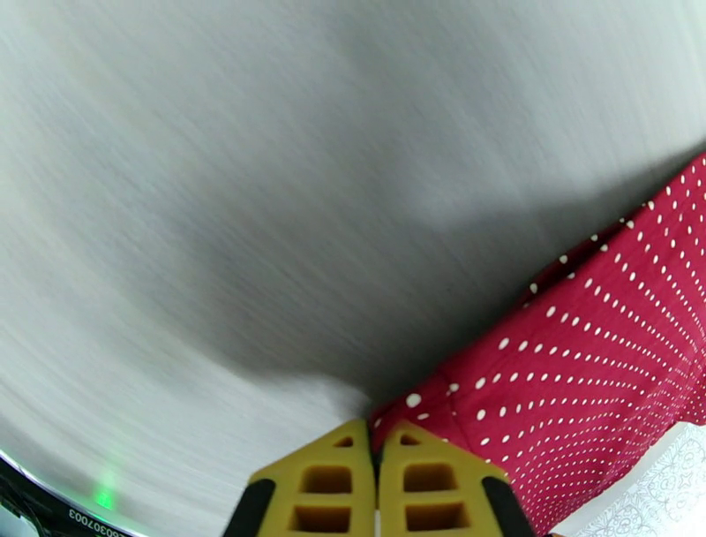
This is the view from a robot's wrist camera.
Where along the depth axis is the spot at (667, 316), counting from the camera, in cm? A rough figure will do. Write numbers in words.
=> Thirteen centimetres.
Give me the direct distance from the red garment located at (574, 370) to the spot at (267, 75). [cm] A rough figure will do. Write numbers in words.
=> Fourteen centimetres.
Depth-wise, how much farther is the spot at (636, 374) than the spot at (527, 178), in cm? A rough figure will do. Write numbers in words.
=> Six centimetres.
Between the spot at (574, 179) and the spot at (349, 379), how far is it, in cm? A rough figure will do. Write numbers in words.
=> Nine centimetres.
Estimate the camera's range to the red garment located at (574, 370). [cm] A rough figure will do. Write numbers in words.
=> Thirteen centimetres.
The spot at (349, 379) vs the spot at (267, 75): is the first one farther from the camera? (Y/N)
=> Y.
